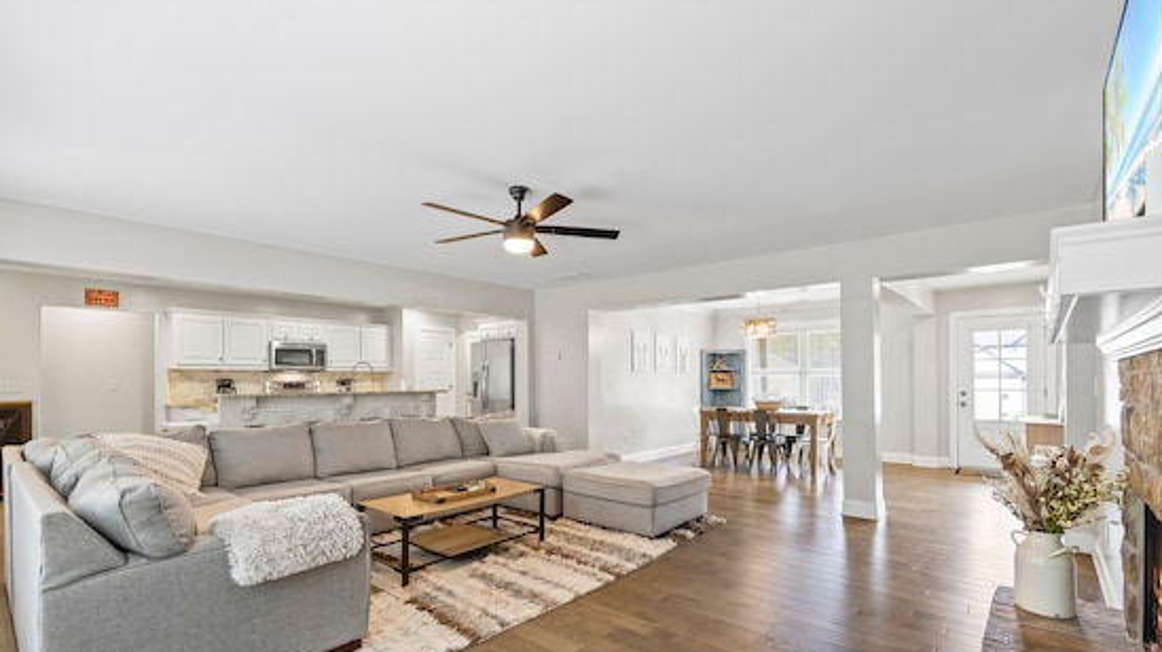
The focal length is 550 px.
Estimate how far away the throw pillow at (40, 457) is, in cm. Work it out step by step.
Endpoints: (54, 438), (43, 475)
True size ≈ 19.8 cm
Apparent size = √((54 − 43)² + (475 − 438)²) = 39 px
Depth = focal length × true size ÷ apparent size = 550 × 19.8 ÷ 39 = 279.2 cm
